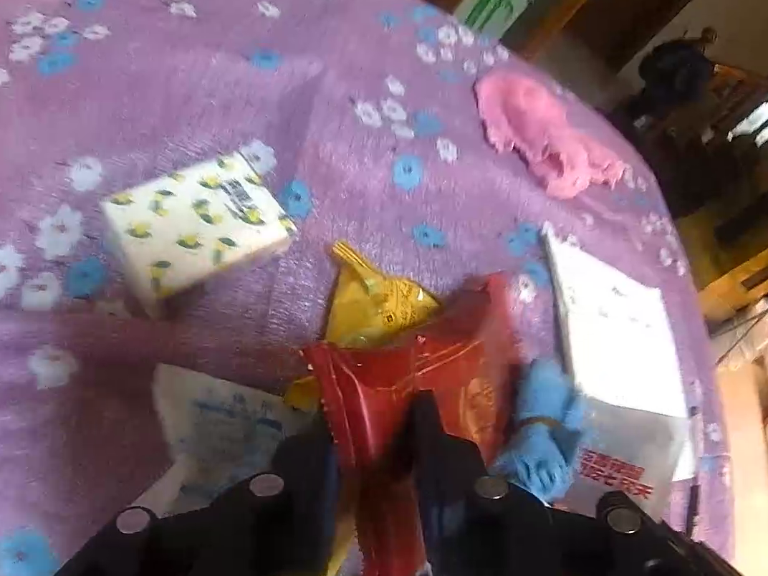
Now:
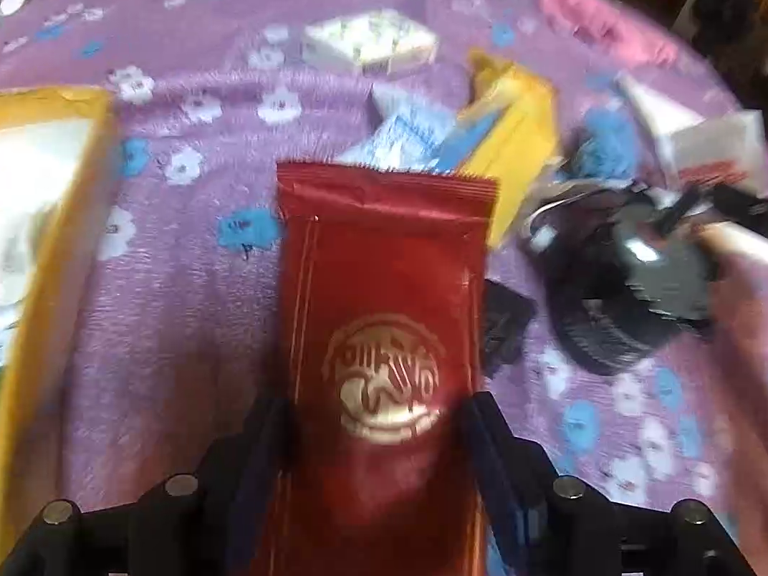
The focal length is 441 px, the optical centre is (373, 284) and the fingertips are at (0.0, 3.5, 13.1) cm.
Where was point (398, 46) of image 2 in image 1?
[225, 255]
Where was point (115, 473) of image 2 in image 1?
out of view
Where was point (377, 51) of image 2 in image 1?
[191, 268]
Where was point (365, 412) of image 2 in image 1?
out of view
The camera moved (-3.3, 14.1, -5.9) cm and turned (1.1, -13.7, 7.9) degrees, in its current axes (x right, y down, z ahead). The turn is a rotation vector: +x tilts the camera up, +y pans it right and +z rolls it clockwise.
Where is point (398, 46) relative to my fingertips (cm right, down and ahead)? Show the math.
In image 1: (225, 255)
Lens distortion: too large to triangulate
Depth ≈ 23.8 cm
Right of the camera ≈ 1.5 cm
Down from the camera ≈ -14.3 cm
Offset = (right, down, depth) − fingertips = (1.5, -14.3, 23.8) − (0.0, 3.5, 13.1) = (1.5, -17.8, 10.7) cm
Between the fingers? no
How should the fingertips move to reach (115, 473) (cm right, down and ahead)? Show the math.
In image 1: out of view, so can't triangulate
Depth ≈ 11.9 cm
Right of the camera ≈ -8.6 cm
Down from the camera ≈ 6.3 cm
Offset = (right, down, depth) − fingertips = (-8.6, 6.3, 11.9) − (0.0, 3.5, 13.1) = (-8.6, 2.8, -1.2) cm
Between the fingers? no
